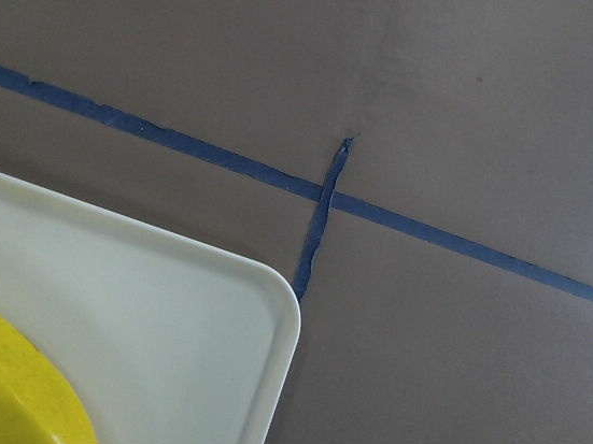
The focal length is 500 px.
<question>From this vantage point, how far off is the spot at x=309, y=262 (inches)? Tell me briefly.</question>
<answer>Roughly 11.6 inches.</answer>
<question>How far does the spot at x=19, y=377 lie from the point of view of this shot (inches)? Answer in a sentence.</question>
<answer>It's about 8.9 inches away.</answer>
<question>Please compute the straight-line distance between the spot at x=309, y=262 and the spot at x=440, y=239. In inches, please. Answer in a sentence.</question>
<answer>That's roughly 3.5 inches.</answer>
